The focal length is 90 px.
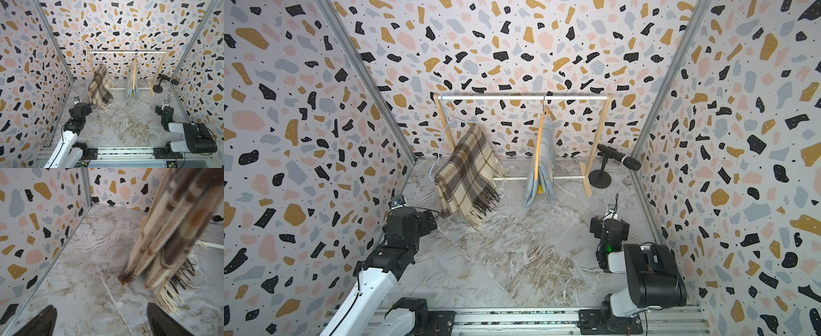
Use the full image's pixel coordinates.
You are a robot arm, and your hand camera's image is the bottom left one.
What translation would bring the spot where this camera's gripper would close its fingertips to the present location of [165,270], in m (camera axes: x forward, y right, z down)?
(0.058, 0.090, -0.027)

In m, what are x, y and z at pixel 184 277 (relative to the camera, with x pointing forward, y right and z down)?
(0.311, 0.218, 0.073)

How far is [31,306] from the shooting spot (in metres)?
0.24

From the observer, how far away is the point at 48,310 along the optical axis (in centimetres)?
7.6

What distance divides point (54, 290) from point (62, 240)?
233 millimetres

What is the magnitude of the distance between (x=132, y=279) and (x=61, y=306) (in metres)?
0.21

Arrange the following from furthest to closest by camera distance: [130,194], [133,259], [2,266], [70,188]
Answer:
1. [130,194]
2. [70,188]
3. [2,266]
4. [133,259]

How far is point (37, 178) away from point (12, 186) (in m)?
0.08

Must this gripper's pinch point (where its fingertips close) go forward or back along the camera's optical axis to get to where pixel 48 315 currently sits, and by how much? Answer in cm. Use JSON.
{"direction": "back", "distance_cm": 1.9}

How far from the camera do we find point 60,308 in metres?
0.24

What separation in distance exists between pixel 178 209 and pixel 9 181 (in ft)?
1.18

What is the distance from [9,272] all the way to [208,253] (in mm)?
647

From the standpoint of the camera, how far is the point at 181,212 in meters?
0.11

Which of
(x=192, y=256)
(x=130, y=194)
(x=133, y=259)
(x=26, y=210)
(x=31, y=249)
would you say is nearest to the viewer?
(x=133, y=259)

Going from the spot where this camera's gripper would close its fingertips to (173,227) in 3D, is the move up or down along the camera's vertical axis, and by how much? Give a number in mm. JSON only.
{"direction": "up", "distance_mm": 80}

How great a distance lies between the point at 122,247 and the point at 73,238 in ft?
0.69

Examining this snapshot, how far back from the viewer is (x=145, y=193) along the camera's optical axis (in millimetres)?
452

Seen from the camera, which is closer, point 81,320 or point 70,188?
point 81,320

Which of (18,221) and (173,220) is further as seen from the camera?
(18,221)

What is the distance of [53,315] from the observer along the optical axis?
0.271 ft

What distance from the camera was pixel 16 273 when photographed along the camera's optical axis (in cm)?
25.6

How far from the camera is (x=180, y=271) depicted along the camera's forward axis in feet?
1.05

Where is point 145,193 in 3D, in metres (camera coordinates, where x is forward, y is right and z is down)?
(0.450, 0.146, -0.244)

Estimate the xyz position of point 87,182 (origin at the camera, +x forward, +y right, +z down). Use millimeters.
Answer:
(461, -124, -317)

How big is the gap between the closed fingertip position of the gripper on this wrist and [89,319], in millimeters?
188

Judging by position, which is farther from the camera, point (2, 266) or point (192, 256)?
point (192, 256)

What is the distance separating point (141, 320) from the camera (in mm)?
244
